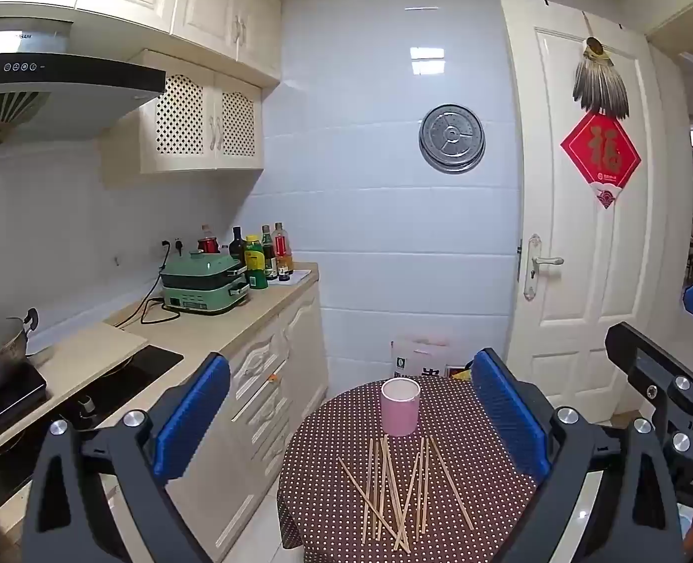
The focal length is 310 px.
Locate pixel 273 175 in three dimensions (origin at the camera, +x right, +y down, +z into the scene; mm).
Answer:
(-356, -516, 1413)

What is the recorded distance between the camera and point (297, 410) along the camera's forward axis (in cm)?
134.0

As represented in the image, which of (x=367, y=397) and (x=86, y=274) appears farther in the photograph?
(x=86, y=274)

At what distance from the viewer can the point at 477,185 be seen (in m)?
1.164

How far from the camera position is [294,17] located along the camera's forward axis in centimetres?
110.6

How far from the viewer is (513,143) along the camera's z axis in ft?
3.464

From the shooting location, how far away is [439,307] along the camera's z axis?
1380 millimetres

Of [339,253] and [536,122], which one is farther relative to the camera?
[339,253]

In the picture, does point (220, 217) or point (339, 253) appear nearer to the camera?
point (339, 253)

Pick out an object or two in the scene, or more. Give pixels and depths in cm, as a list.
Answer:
- chopsticks (394,487): 45.6 cm
- pink cup (400,407): 56.2 cm

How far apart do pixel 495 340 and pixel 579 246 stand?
618 millimetres

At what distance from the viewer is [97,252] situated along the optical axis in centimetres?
86.8

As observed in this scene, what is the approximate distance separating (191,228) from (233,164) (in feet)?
1.308

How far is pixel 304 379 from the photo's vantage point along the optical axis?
140.3cm

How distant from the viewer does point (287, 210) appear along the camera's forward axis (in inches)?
57.17

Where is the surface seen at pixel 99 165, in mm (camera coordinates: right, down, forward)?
(-915, -412, 797)

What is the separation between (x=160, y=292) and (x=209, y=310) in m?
0.379

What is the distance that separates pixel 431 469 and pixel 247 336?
68.7 cm
